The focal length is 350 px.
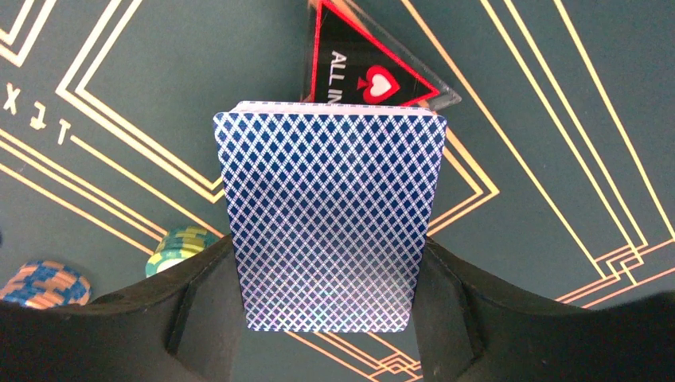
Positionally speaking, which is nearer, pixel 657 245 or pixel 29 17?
pixel 29 17

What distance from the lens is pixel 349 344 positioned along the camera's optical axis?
0.806 ft

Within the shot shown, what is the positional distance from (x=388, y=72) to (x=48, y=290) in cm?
20.8

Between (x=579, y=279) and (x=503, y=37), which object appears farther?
(x=579, y=279)

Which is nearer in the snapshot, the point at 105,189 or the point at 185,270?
the point at 185,270

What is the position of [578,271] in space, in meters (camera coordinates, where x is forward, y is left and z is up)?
(0.202, -0.144, -0.048)

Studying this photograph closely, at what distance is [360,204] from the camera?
105 mm

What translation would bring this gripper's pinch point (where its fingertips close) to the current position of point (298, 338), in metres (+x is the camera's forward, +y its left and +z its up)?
(0.092, 0.022, -0.085)

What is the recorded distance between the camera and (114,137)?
151 millimetres

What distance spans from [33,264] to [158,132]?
0.404 feet

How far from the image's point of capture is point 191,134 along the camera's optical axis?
0.150m

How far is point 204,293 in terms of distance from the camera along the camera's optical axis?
8.8cm

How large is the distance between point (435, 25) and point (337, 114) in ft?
0.209

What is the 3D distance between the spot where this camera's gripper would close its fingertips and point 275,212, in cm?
4.7

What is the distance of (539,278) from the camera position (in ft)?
0.676

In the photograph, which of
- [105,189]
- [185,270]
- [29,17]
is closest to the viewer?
[185,270]

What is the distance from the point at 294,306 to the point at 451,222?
9.6 cm

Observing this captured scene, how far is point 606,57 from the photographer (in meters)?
0.132

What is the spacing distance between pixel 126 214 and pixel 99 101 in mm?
61

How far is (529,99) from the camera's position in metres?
0.142

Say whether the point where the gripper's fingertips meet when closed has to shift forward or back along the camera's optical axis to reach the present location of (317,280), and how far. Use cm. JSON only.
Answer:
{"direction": "back", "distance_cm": 2.9}

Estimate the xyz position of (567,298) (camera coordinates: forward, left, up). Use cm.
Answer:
(21.7, -14.8, -6.9)

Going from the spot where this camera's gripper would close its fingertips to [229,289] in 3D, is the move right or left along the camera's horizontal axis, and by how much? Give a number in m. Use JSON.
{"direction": "left", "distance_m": 0.031}

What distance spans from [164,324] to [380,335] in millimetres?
197

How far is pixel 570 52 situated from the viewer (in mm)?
131

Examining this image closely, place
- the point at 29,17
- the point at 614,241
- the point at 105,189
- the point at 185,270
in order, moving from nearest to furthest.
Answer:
the point at 185,270 < the point at 29,17 < the point at 105,189 < the point at 614,241

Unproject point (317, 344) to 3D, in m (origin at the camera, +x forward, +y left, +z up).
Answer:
(0.245, 0.013, -0.110)
